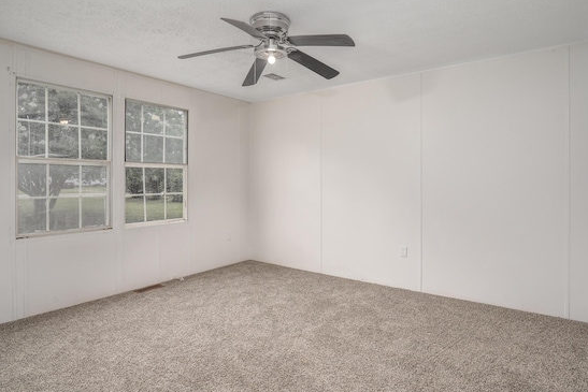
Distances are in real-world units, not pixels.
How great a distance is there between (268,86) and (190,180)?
65.6 inches

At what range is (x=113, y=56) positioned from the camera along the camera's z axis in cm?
339

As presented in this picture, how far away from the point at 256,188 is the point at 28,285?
308 centimetres

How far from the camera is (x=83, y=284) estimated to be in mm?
3581

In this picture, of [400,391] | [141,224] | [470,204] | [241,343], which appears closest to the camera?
[400,391]

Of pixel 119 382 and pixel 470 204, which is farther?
pixel 470 204

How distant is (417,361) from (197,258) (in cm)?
327

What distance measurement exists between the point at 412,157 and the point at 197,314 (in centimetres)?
289

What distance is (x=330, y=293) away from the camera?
386 centimetres

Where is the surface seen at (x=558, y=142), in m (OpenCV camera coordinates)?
(2.45, -0.50, 3.02)

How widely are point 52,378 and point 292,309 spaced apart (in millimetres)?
1949

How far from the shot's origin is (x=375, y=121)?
13.6ft

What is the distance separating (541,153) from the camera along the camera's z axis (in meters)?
3.11

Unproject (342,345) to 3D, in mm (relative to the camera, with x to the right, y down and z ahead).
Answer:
(381, 1171, 2633)

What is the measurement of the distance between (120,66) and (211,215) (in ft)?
7.32

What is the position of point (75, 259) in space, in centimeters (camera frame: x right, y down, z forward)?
(-227, 66, 352)

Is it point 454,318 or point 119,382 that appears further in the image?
point 454,318

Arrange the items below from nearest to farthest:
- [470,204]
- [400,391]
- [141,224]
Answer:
[400,391], [470,204], [141,224]

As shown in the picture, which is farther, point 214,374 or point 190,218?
point 190,218

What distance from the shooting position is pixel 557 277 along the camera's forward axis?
10.0ft

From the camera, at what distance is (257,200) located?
5.43 meters

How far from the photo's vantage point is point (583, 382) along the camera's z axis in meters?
2.10

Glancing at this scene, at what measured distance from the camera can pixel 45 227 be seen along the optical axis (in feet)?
11.1
